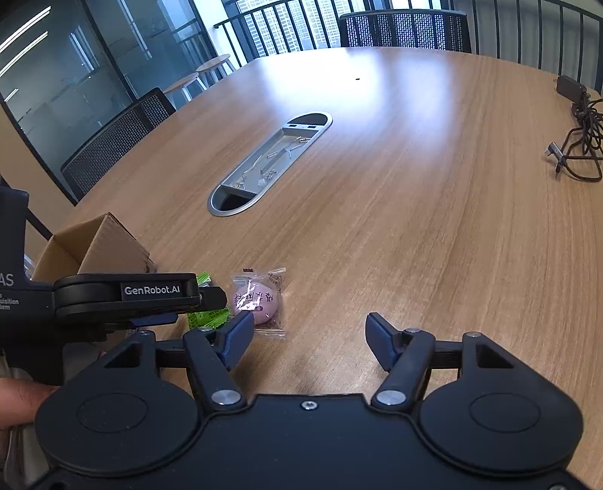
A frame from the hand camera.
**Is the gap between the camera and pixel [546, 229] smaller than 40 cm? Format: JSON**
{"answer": true}

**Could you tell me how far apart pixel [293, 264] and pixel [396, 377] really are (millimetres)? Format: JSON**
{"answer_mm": 209}

